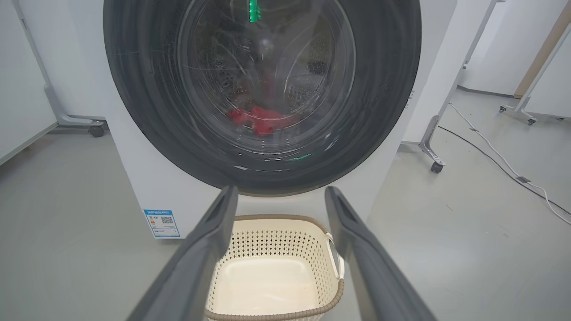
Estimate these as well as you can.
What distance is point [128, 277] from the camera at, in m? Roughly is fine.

Roughly 0.45 meters from the viewpoint.

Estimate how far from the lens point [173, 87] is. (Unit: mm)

The depth is 370 millimeters.

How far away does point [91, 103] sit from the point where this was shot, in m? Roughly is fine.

About 0.90 meters.

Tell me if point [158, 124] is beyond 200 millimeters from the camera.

yes

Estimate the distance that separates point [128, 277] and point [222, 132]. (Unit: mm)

Around 370 millimeters, point to point.

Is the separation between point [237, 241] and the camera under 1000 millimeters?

yes

